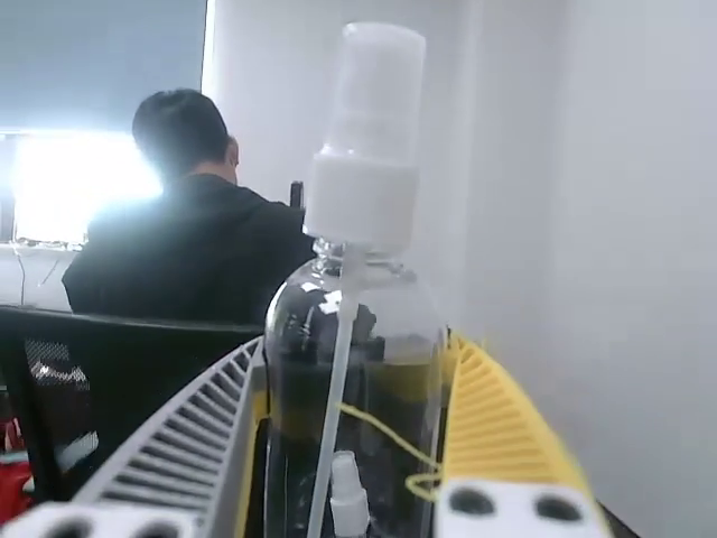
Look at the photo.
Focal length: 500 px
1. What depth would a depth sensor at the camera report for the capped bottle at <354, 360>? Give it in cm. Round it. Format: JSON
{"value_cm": 12}
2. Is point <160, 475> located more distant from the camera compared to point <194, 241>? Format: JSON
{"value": false}
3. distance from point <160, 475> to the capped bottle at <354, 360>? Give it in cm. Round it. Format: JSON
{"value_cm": 5}
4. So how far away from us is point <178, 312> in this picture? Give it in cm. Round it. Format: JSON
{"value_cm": 86}
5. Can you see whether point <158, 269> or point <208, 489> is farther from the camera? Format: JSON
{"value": "point <158, 269>"}
